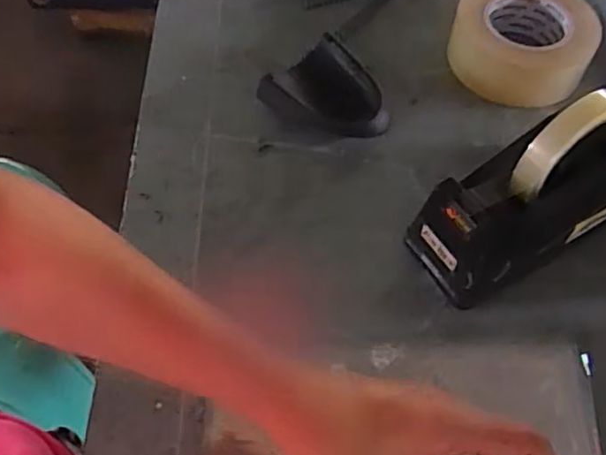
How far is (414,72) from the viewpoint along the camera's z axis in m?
0.601

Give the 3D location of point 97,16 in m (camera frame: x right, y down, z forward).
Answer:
(-0.597, -0.614, 1.794)

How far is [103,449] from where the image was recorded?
421mm

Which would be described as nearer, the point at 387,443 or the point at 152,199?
the point at 387,443

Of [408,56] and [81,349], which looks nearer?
[81,349]

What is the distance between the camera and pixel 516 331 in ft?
1.496

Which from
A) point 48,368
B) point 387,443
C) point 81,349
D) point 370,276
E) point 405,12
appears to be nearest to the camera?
point 387,443

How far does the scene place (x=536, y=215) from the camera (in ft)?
1.476

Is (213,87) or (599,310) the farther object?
(213,87)

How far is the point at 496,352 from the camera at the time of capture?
1.467 feet

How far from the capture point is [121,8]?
1.740 metres

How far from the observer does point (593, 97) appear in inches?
16.63

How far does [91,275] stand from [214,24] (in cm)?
42.4

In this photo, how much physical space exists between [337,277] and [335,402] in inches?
9.04

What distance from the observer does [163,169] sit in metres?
0.538

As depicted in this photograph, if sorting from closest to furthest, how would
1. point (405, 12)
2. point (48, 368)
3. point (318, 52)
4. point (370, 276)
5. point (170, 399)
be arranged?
1. point (170, 399)
2. point (370, 276)
3. point (318, 52)
4. point (405, 12)
5. point (48, 368)

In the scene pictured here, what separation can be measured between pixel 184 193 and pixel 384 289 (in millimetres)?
189

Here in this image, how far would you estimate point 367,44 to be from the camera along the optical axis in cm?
61.8

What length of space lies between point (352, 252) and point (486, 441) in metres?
0.253

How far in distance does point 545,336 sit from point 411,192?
0.158 metres

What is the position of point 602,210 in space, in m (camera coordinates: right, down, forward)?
(0.228, -0.013, 0.467)

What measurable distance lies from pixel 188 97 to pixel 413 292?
0.282 m

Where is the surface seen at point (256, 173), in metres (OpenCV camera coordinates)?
(-0.041, -0.047, 0.543)
